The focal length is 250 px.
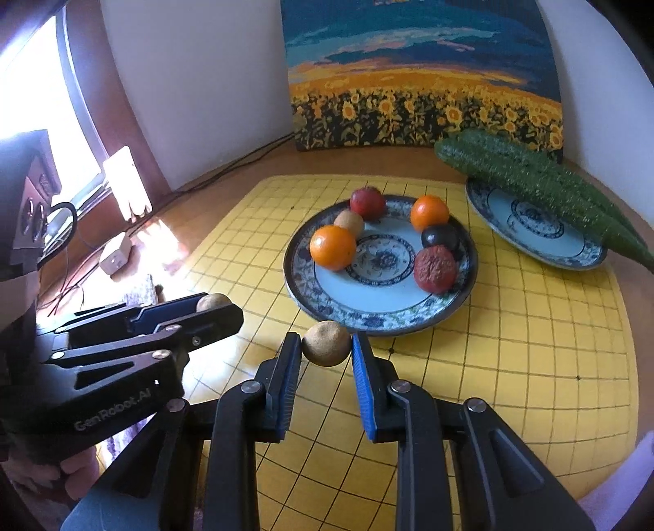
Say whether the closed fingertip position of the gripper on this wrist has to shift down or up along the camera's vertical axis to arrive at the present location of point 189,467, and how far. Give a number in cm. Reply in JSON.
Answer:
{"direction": "down", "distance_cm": 2.0}

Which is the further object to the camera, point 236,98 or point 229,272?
point 236,98

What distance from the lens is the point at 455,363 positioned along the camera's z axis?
0.131 meters

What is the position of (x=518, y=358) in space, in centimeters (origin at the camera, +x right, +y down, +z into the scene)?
(12.1, 5.4, 12.0)

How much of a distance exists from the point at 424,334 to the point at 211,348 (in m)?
0.153

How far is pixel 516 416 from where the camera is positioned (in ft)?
0.318

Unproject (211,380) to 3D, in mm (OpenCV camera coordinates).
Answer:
(-82, 75, 153)

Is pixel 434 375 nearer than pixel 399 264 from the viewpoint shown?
Yes

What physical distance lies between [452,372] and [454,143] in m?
0.224

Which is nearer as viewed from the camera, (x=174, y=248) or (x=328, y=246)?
(x=328, y=246)

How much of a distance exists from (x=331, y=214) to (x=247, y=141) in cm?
36.6

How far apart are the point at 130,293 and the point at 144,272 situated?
7.2 cm

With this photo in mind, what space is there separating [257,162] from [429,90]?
32.9 cm

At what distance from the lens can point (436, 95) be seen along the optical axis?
29.3 cm

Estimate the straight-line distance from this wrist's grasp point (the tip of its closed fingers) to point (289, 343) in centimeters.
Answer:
2.9

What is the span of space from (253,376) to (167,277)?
0.581ft

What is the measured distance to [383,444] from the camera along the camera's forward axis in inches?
4.33

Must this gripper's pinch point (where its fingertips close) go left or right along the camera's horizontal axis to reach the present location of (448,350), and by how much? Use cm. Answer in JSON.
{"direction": "right", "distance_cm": 7.3}

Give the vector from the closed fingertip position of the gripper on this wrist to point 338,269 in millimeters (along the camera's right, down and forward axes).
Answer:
(7, -40, 56)

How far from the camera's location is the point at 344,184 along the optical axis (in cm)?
29.2

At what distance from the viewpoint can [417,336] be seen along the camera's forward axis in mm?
149

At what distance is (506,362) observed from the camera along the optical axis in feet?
0.396

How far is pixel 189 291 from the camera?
8.63 inches

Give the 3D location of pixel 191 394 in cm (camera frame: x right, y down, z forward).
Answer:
(-9.8, 8.6, 14.7)

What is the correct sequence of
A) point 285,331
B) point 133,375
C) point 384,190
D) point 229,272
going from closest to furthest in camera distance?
point 133,375, point 285,331, point 229,272, point 384,190

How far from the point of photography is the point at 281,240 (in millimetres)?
240

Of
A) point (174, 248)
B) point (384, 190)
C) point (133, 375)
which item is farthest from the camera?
point (174, 248)
